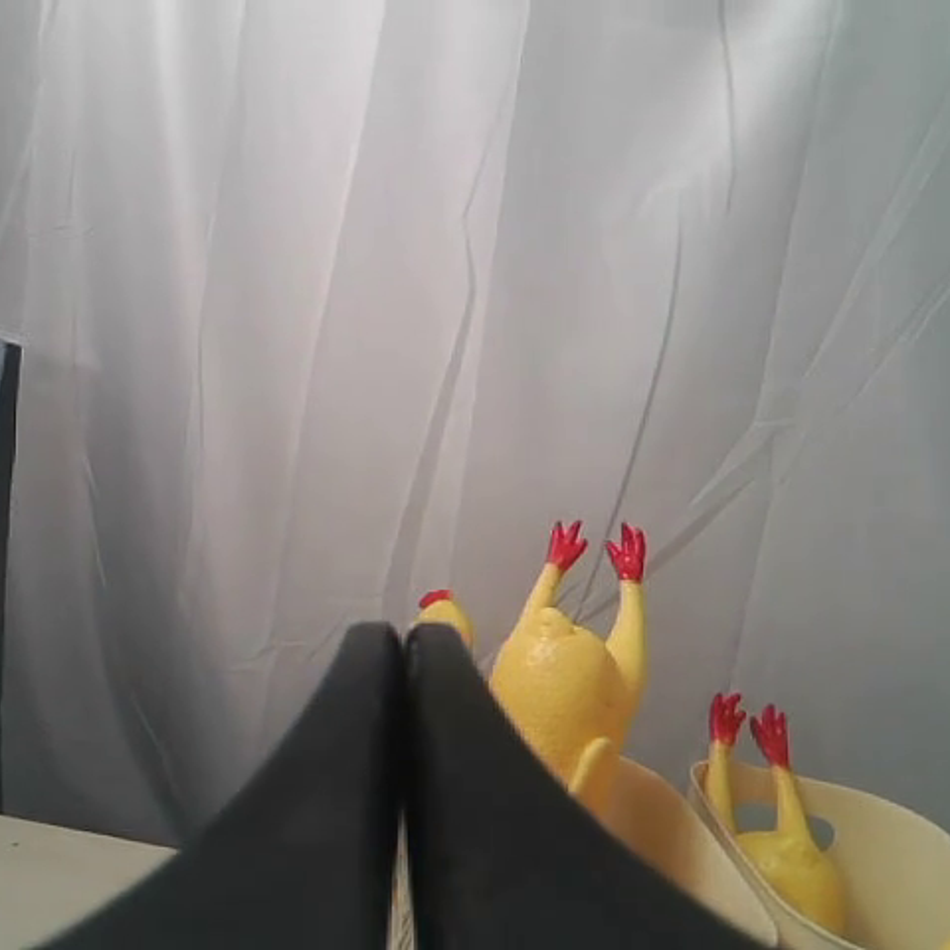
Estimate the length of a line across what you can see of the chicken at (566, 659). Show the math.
Physical size ≈ 9.1 cm
Edges: (506, 642), (644, 682)
Apparent size = √((644 − 506)² + (682 − 642)²) = 144 px
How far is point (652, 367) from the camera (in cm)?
83.5
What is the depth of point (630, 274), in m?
0.829
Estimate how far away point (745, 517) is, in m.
0.846
